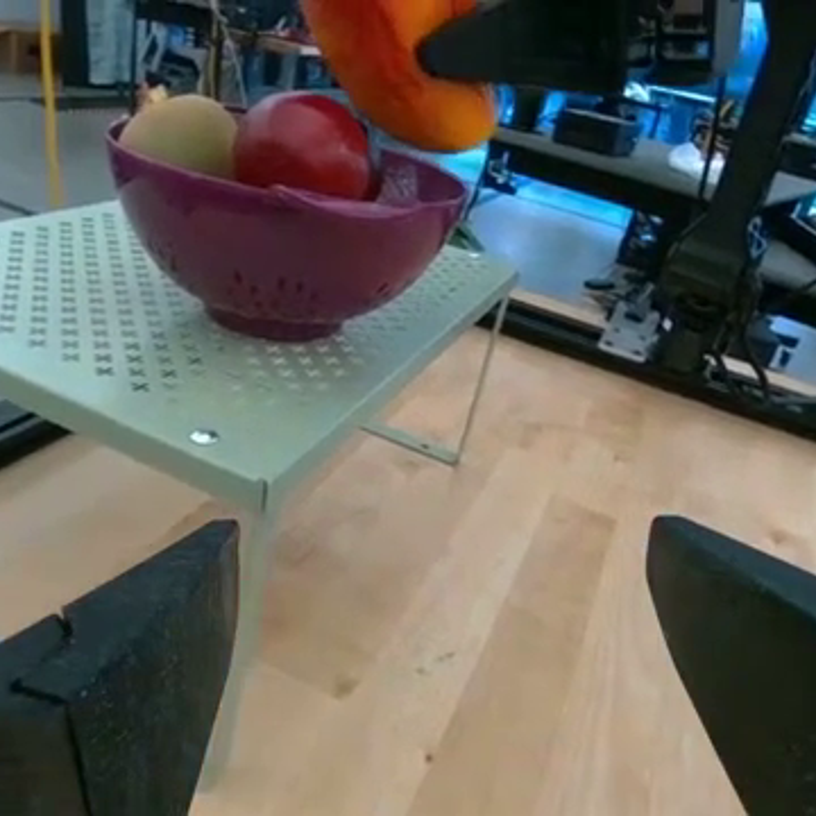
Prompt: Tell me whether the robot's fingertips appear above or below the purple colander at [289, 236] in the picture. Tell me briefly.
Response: The robot's fingertips appear below the purple colander at [289, 236] in the picture.

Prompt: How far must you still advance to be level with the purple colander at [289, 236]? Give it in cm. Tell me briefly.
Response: Roughly 15.7 cm.

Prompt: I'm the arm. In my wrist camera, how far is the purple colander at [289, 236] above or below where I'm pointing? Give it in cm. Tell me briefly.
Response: Moving 2.8 cm up aligns it.

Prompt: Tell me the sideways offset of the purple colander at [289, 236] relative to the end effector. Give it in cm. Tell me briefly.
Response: Roughly 3.9 cm left for the purple colander at [289, 236].

